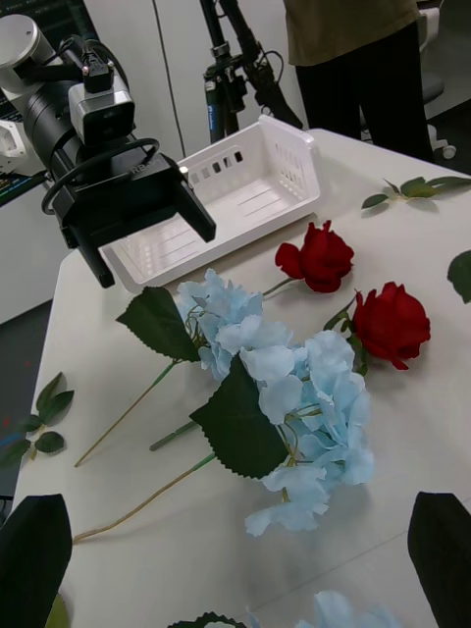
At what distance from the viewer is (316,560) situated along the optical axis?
280 millimetres

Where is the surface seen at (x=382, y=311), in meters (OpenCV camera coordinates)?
(0.136, -0.003, 0.345)

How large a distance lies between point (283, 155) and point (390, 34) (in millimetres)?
629

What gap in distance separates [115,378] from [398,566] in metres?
0.395

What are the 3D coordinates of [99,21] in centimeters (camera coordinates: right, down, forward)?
(-60.7, -136.6, 176.9)

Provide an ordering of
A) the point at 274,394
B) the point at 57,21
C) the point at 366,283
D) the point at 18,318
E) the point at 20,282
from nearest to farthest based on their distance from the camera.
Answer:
the point at 274,394 < the point at 366,283 < the point at 57,21 < the point at 20,282 < the point at 18,318

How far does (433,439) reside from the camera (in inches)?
12.25

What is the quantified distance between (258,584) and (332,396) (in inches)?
5.95

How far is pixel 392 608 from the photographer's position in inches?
9.63

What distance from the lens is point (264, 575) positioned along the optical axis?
0.286m

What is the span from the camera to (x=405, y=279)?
0.456 meters

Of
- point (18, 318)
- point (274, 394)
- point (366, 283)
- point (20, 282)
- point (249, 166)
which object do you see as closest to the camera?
point (274, 394)

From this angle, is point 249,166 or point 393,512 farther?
point 249,166

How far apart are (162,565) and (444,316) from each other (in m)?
0.356

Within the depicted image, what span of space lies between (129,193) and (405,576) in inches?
13.58

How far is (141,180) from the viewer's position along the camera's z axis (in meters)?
0.314

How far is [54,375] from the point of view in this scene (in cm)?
59.9

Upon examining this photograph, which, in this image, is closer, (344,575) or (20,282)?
(344,575)

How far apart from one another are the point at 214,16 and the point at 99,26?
122.1cm

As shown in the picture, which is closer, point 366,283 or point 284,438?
point 284,438

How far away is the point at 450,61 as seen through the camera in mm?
2274

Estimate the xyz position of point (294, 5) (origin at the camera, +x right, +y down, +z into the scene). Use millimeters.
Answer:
(185, -894, 1098)

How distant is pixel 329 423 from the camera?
262mm
